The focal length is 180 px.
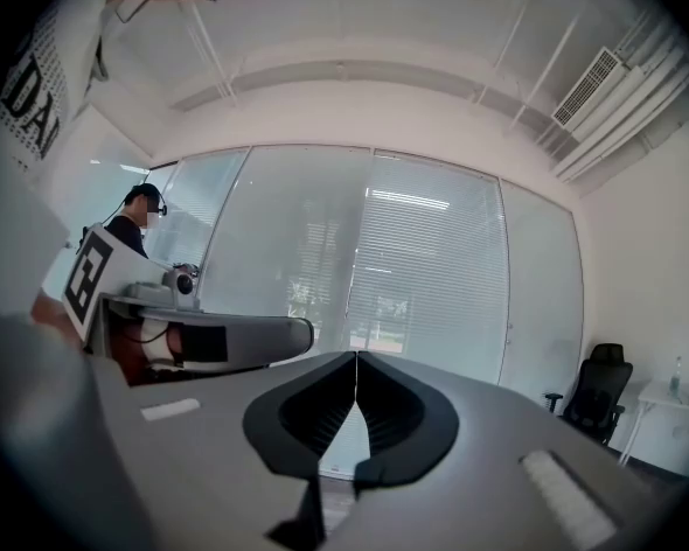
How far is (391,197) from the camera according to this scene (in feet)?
3.78

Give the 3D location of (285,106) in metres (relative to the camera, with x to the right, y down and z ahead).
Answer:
(-0.668, -1.792, 1.388)

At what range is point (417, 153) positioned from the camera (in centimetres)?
117.1

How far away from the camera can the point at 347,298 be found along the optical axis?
1.08m

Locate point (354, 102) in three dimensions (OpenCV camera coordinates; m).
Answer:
(0.072, -1.747, 1.319)

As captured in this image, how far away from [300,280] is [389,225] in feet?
2.25

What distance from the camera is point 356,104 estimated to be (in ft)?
4.30

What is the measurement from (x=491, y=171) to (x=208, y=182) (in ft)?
8.53

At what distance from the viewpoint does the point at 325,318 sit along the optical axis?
1070 mm

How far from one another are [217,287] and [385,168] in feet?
5.10

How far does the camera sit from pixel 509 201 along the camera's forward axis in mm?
1053

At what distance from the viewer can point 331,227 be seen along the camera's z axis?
115.5cm

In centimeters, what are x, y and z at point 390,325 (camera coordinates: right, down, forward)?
(27.5, 30.2, 102.5)

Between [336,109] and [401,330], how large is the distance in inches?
79.96

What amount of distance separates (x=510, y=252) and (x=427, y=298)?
2.580 ft

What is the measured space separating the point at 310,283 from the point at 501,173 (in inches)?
73.59

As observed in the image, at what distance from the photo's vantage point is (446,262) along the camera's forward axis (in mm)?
1051

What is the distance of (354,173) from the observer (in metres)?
1.21
